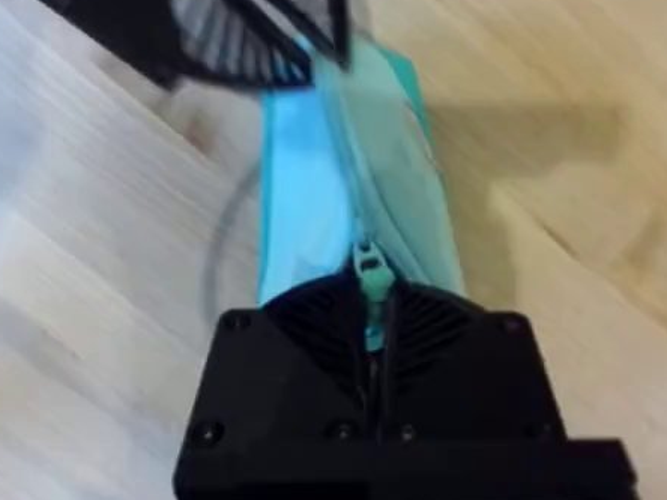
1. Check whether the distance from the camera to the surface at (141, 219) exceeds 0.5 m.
Nope.
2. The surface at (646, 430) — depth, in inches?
Roughly 12.3 in.
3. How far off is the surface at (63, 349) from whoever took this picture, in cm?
Roughly 32.3 cm.
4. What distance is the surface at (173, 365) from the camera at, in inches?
Roughly 12.6 in.
